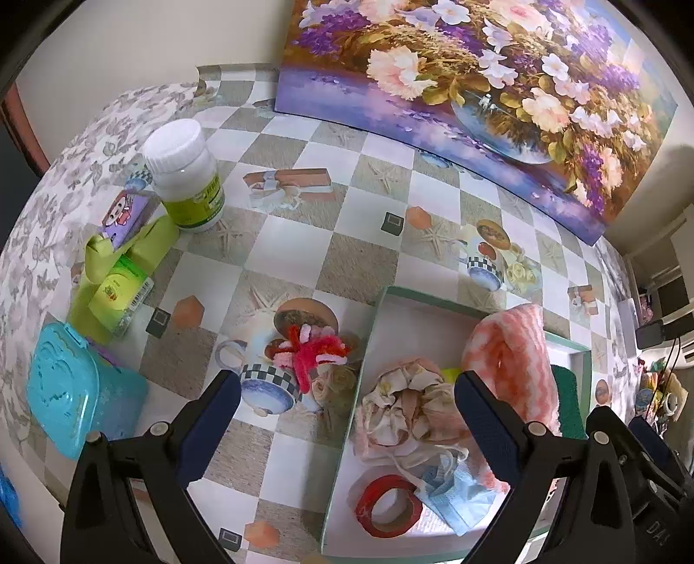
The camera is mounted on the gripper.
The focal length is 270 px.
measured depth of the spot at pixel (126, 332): 0.184 m.
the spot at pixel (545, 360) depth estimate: 0.169 m.
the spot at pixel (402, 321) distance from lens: 0.223 m.
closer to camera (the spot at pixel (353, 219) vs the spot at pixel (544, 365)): The spot at pixel (544, 365).
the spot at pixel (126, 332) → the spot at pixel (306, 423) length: 0.186 m.
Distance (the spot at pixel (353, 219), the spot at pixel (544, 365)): 0.221 m.
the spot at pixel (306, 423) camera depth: 0.191 m.
